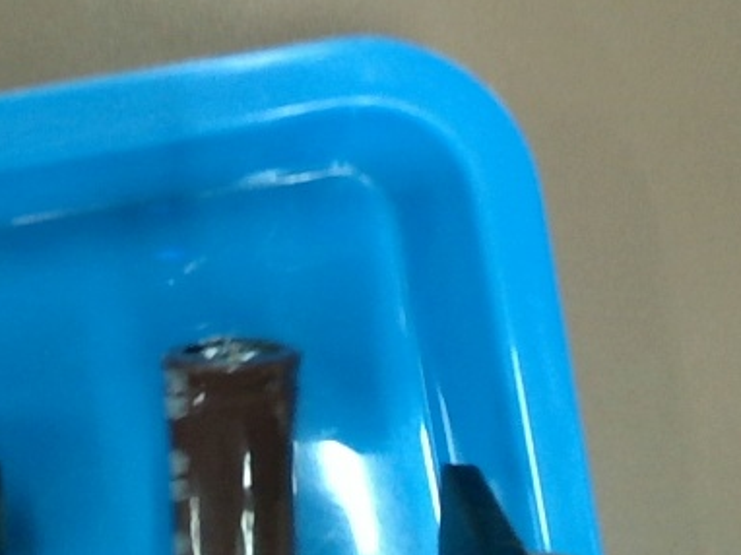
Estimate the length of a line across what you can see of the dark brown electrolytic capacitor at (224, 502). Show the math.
Actual size ≈ 2.3 cm
Edge pixels: (172, 503), (291, 502)
Size in pixels = sqrt((291 - 172)^2 + (503 - 502)^2) = 119 px
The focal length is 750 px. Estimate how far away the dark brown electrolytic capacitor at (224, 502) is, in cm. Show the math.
Distance from the camera = focal length * actual size / size in pixels = 750 * 2.3 / 119 = 14.5 cm
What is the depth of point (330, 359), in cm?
17.8
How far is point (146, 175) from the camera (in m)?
0.16
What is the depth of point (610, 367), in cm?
18.7
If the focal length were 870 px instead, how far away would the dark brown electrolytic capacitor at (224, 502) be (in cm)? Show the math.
Distance from the camera = focal length * actual size / size in pixels = 870 * 2.3 / 119 = 16.8 cm
